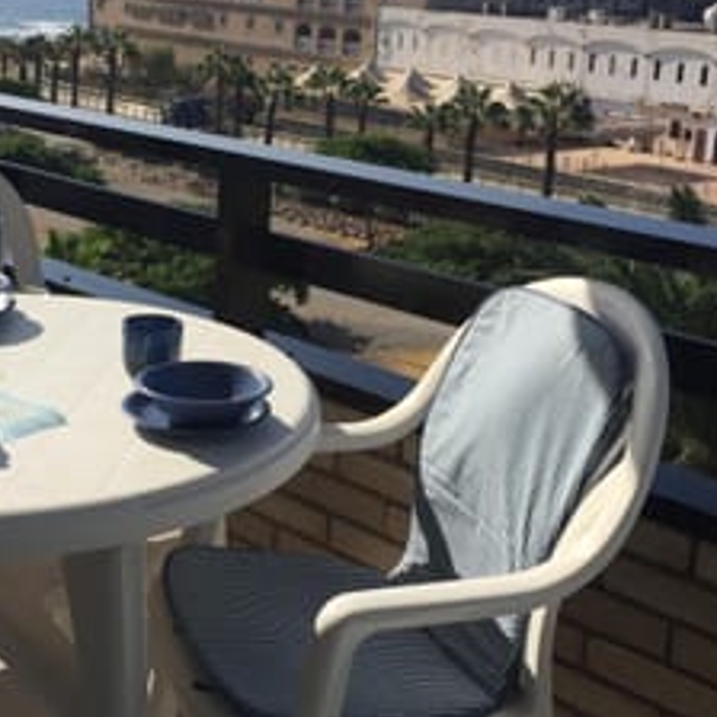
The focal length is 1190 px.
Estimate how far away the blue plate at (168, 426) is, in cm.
143.6
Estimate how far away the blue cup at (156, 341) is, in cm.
164.4
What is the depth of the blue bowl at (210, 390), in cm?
147.7
